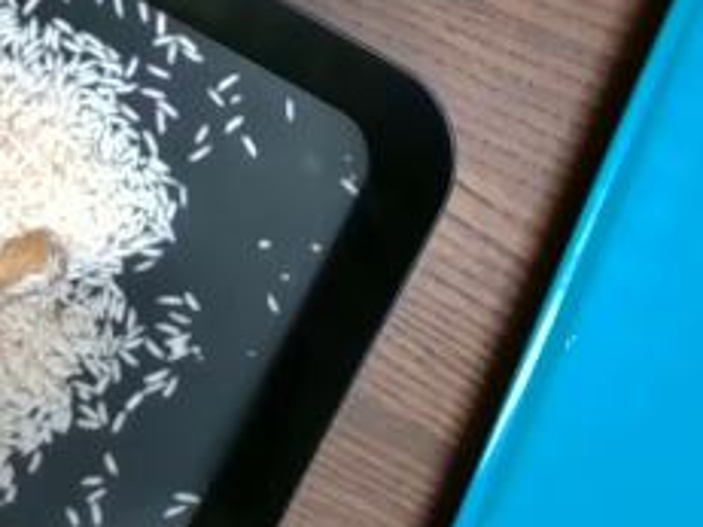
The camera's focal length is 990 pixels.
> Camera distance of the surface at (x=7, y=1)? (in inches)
~9.9 in
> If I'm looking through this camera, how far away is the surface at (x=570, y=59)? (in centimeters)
~29.6 cm
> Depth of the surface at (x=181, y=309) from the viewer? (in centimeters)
~27.0 cm
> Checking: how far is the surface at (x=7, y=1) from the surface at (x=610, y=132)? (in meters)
~0.177 m
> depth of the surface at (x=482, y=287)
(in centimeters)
~29.6 cm
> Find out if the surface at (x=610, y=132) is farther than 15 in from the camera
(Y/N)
N
